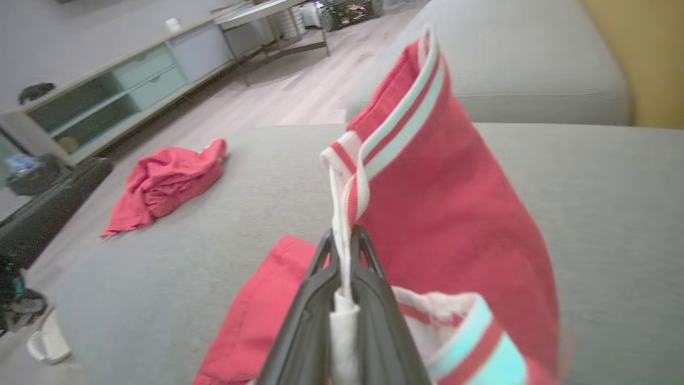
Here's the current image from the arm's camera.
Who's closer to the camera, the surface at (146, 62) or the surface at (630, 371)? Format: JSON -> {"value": "surface at (630, 371)"}
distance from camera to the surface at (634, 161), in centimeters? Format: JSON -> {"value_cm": 25.1}
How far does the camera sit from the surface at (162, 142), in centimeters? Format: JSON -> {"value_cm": 180.3}
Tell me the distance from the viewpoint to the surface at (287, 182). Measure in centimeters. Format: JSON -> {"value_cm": 37.6}
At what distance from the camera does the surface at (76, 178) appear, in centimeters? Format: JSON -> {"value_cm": 19.9}
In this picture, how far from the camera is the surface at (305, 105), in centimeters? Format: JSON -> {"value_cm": 158.0}
